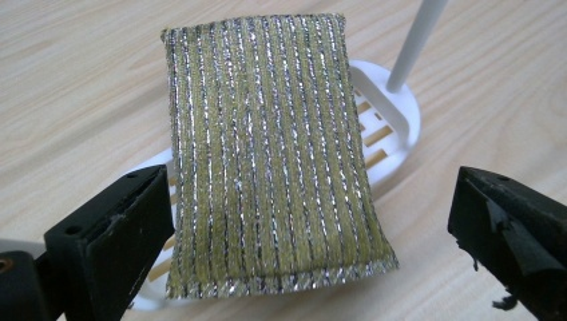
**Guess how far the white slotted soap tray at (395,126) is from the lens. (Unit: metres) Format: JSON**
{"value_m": 0.148}

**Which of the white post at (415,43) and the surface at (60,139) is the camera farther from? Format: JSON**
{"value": "surface at (60,139)"}

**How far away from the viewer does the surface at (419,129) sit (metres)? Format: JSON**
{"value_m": 0.136}

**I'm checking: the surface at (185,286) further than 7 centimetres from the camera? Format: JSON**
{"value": true}

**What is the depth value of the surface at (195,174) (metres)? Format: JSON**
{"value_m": 0.123}

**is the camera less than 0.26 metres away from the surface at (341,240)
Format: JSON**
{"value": true}

